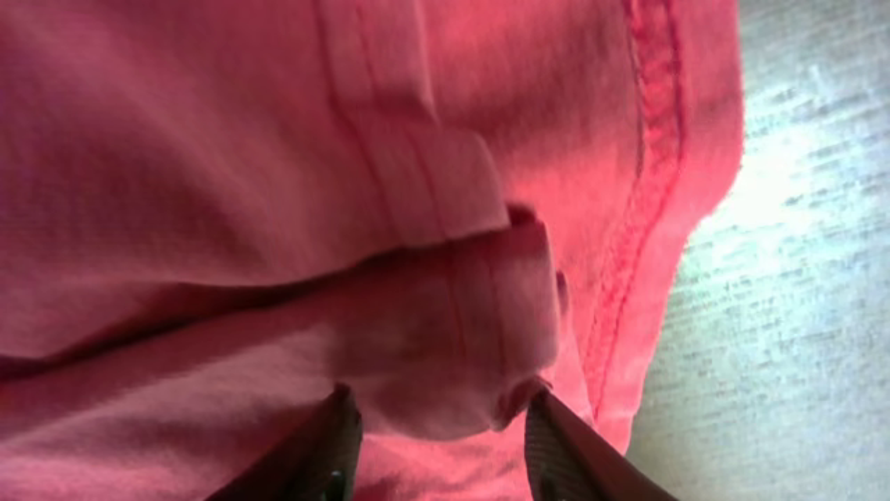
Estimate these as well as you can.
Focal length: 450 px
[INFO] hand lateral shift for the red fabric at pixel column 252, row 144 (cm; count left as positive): 3
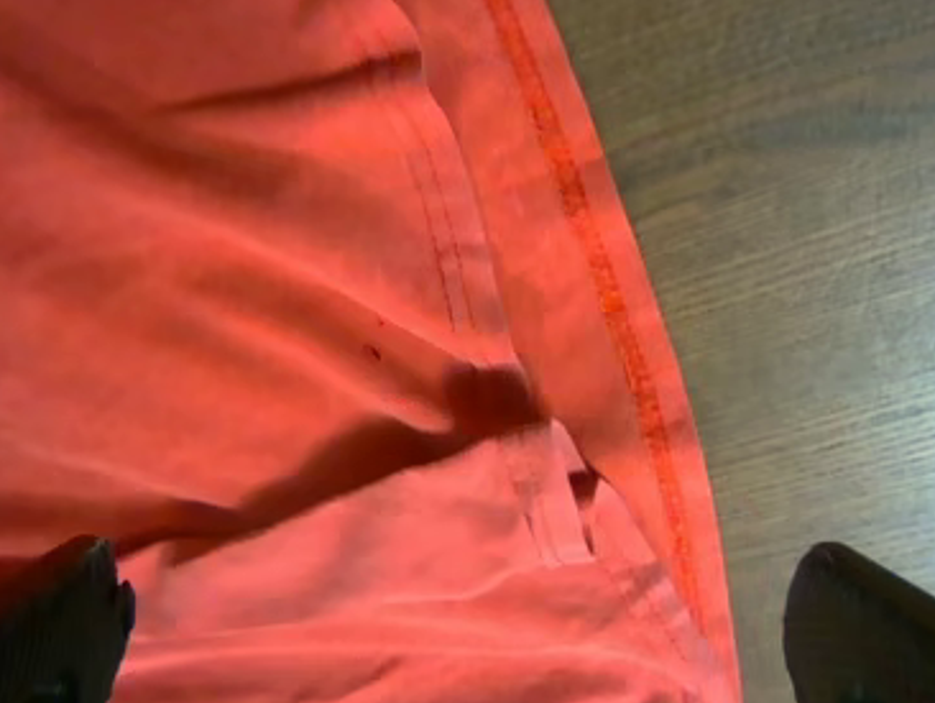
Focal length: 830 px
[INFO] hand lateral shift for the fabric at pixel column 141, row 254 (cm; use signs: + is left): 10
